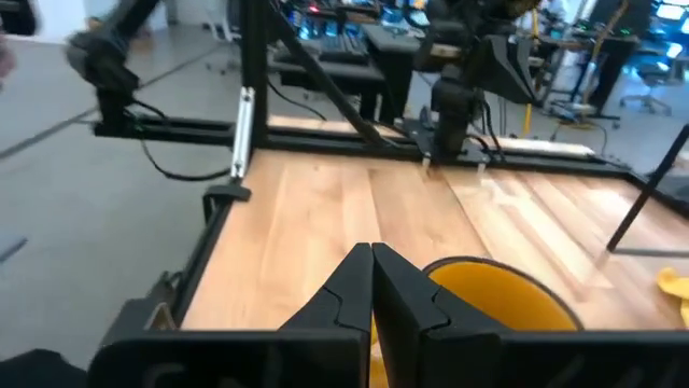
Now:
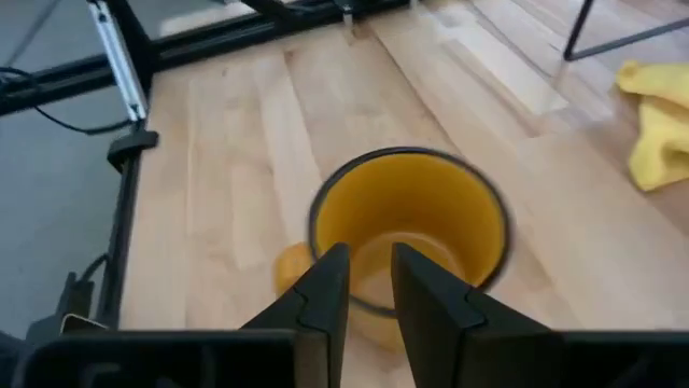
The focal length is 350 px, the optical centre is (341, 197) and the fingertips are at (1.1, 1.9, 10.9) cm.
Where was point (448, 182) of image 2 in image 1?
[516, 291]
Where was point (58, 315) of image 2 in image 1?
[152, 300]
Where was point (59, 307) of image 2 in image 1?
[152, 294]
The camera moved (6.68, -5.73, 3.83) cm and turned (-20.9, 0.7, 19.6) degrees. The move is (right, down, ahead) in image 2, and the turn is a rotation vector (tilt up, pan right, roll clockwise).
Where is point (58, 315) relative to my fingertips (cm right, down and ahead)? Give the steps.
Same point in image 1: (152, 300)
Lens distortion: small
With the camera's turn undone = (152, 300) rotated by (20.9, -0.7, -19.6) degrees = (181, 226)
Disparity in x = 181 - 58 = 123 px
Pixels from centre = 181 - 341 = -160 px
Depth = (focal length × move right - pixels from centre × move ahead) / disparity = (350 × 6.68 - (-160) × 3.83) / 123 = (2338 - (-612.8)) / 123 = 2950.8 / 123 = 24.0 cm
Right of the camera ≈ -19.6 cm
Down from the camera ≈ 8.2 cm
From the fingertips = (right, down, depth) - fingertips = (-19.6, 8.2, 24.0) - (1.1, 1.9, 10.9) = (-20.7, 6.3, 13.1) cm
Would closing now pinch that exact spot? no
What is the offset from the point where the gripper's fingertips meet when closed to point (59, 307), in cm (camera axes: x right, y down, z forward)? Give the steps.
Same point in image 1: (152, 294)
Lens distortion: small
With the camera's turn undone = (152, 294) rotated by (20.9, -0.7, -19.6) degrees = (179, 221)
Disparity in x = 179 - 59 = 120 px
Pixels from centre = 179 - 341 = -162 px
Depth = (focal length × move right - pixels from centre × move ahead) / disparity = (350 × 6.68 - (-162) × 3.83) / 120 = (2338 - (-620.46)) / 120 = 2958.46 / 120 = 24.7 cm
Right of the camera ≈ -20.1 cm
Down from the camera ≈ 7.9 cm
From the fingertips = (right, down, depth) - fingertips = (-20.1, 7.9, 24.7) - (1.1, 1.9, 10.9) = (-21.2, 6.0, 13.8) cm
Would closing now pinch that exact spot? no
